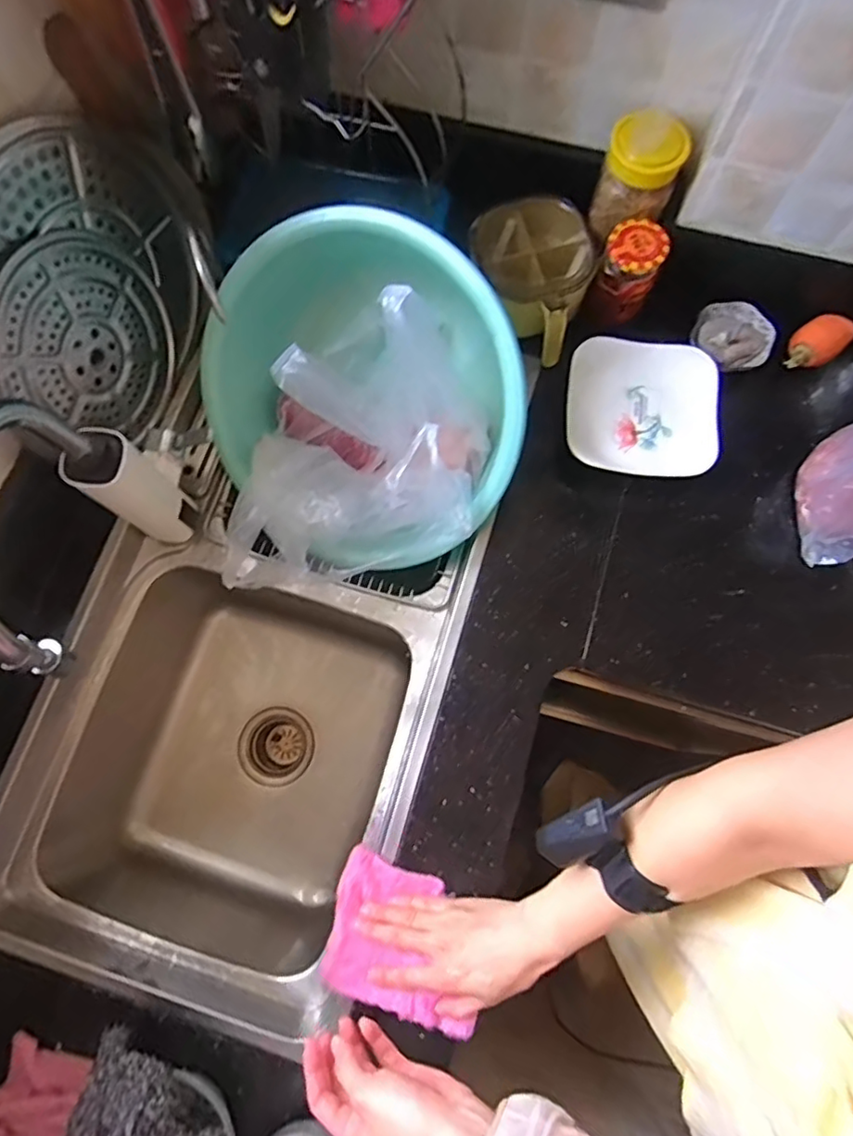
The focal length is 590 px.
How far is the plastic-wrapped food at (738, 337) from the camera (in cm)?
71.5
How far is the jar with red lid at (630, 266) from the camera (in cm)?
68.3
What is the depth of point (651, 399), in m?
0.68
